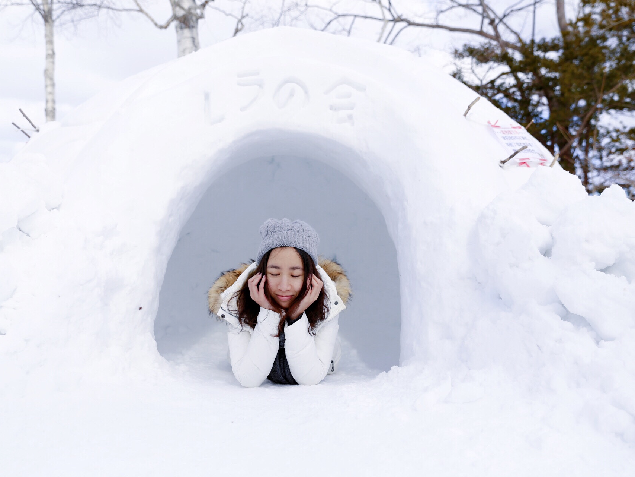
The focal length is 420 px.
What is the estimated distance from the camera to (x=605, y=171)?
6.21 metres

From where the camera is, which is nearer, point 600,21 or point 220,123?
point 220,123

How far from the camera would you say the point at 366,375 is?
2.24 metres

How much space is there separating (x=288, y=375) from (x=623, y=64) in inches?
269

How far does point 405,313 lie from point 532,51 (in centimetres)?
659

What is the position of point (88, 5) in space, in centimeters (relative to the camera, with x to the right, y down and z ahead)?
(-365, -371, 663)

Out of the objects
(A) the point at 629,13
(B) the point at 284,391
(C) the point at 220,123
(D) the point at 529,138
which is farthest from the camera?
(A) the point at 629,13

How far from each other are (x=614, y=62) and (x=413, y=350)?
21.7 feet

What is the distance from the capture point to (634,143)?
19.7 feet

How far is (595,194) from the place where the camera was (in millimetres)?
1598

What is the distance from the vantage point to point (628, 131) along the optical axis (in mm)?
6200

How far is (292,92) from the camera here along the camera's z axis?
2.09 meters

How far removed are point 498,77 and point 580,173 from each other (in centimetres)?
200

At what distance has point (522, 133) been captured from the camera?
8.67 feet

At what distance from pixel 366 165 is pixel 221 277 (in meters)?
0.89

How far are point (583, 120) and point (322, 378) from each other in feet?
20.4

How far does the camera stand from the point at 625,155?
617cm

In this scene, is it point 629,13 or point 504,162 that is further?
point 629,13

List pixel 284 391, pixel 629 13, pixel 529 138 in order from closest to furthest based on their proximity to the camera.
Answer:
pixel 284 391
pixel 529 138
pixel 629 13

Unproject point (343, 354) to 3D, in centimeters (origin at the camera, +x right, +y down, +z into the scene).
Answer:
(17, 80, 291)

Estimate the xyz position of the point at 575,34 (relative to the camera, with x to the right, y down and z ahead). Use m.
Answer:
(3.84, -3.03, 6.47)

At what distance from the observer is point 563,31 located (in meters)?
6.59

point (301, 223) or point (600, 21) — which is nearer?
point (301, 223)
